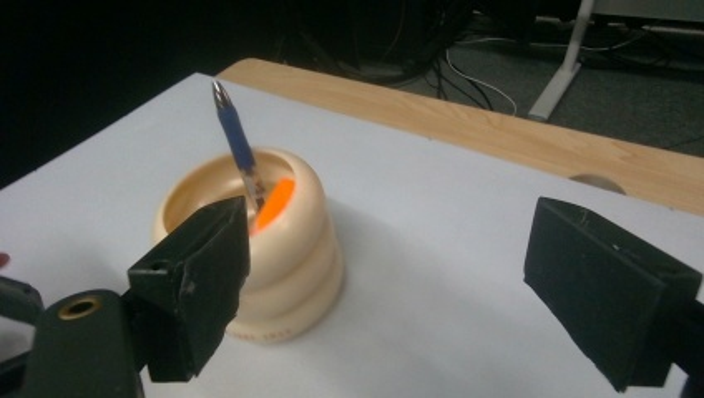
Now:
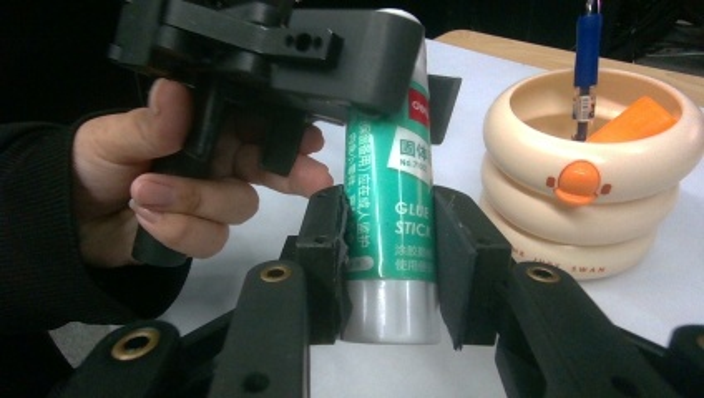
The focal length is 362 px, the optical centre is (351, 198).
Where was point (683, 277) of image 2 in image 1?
[367, 311]
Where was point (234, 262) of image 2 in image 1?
out of view
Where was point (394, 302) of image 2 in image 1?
out of view
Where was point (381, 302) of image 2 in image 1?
out of view
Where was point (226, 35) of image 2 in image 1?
out of view
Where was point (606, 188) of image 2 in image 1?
hidden
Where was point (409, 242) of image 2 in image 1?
out of view
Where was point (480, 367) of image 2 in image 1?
out of view
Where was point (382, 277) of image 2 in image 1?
out of view
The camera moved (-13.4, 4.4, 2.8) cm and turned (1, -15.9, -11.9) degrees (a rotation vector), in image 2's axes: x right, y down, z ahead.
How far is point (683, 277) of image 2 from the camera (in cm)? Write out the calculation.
Same point in image 1: (367, 311)
Lens distortion: small
Corrected for the turn = (367, 311) rotated by (-1, 15.9, 11.9) degrees = (445, 335)
Parallax in x = 445 − 683 = -238 px
Pixels from centre = 445 − 351 = 94 px
Depth = (focal length × move right − pixels from centre × move ahead) / parallax = (362 × (-13.4) − 94 × 2.8) / (-238) = (-4850.8 − 263.2) / (-238) = -5114 / (-238) = 21.5 cm
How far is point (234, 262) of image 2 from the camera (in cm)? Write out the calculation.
Same point in image 1: out of view, so can't triangulate
Estimated depth ≈ 28.8 cm
